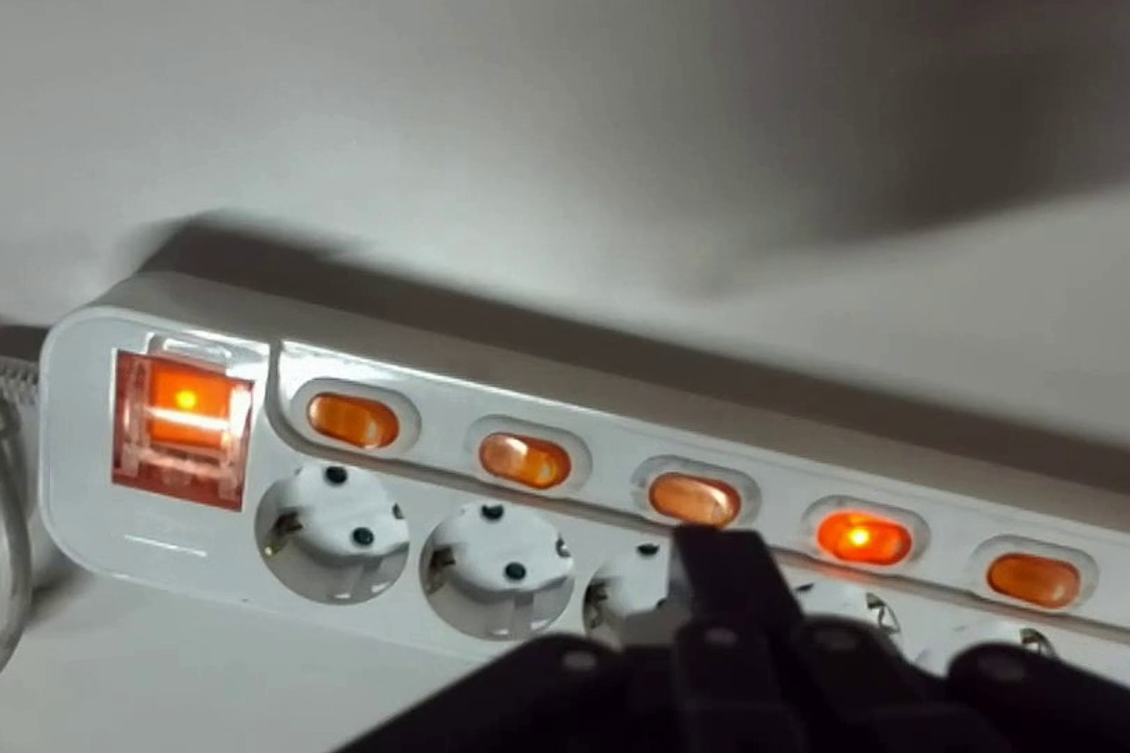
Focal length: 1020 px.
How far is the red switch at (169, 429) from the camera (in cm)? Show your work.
Physical size ≈ 3.2 cm
Edges: (114, 422), (247, 439)
Apparent size = √((247 − 114)² + (439 − 422)²) = 134 px
Distance from the camera = focal length × physical size ÷ apparent size = 1020 × 3.2 ÷ 134 = 24.4 cm
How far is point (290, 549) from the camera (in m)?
0.267
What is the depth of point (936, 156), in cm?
24.1
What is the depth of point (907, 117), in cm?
23.8
